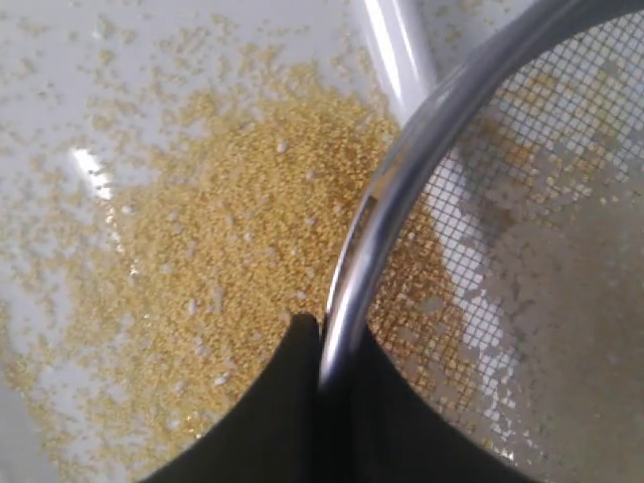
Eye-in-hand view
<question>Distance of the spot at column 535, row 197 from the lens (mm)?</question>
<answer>195 mm</answer>
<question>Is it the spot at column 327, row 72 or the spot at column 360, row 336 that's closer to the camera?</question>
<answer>the spot at column 360, row 336</answer>
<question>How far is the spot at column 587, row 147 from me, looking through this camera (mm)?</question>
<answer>196 mm</answer>
